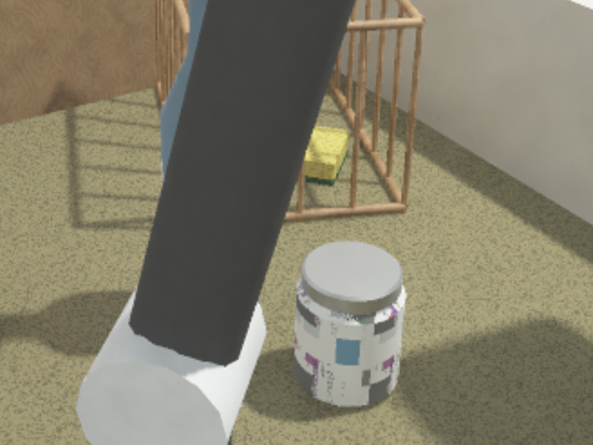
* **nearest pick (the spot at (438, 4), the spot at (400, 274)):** the spot at (400, 274)
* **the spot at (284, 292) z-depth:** 89.2 centimeters
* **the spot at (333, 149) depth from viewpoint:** 104.8 centimeters
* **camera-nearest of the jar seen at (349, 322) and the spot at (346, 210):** the jar seen at (349, 322)
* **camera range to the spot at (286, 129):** 47.4 centimeters
